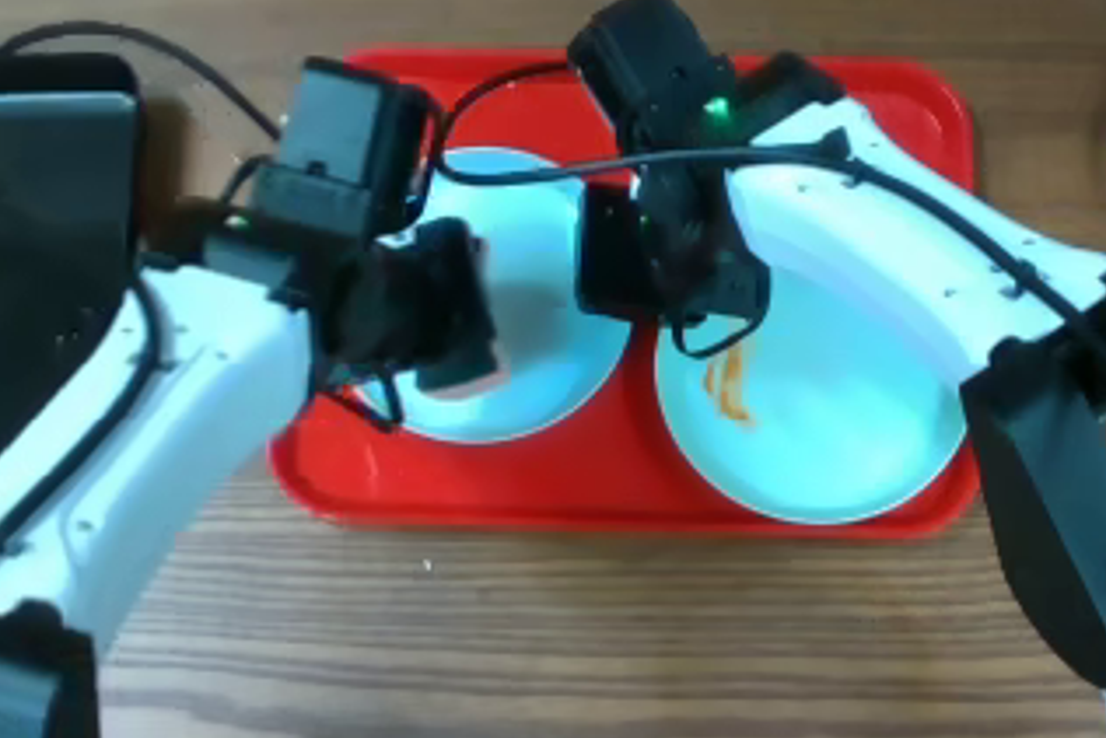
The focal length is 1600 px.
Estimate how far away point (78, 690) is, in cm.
43.5
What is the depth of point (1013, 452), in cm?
49.7
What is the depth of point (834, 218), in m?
0.60
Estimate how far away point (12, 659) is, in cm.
42.5
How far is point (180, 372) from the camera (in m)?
0.54
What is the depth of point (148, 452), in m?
0.51
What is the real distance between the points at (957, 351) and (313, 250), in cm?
24.1
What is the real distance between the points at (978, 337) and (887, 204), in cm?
8.4
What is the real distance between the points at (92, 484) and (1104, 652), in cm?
32.7
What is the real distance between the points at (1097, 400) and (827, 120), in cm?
16.8
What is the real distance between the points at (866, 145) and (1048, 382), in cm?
16.2
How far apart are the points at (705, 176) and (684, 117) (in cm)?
3.0
